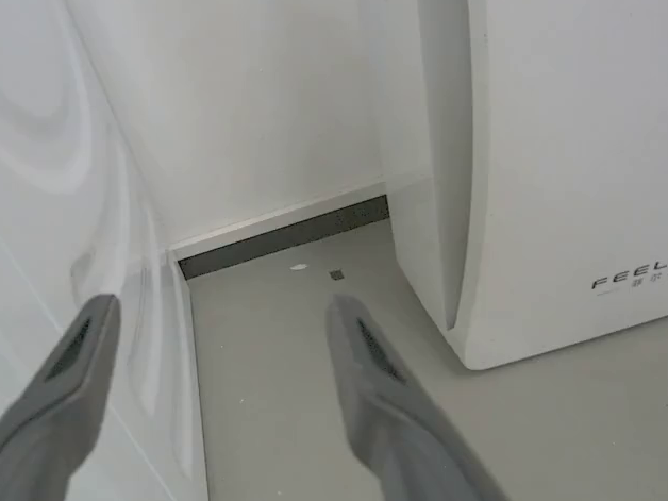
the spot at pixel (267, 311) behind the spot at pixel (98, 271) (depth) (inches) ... 14.6
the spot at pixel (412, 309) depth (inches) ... 28.2
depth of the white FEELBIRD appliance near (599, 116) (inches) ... 17.3
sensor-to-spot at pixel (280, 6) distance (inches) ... 26.1
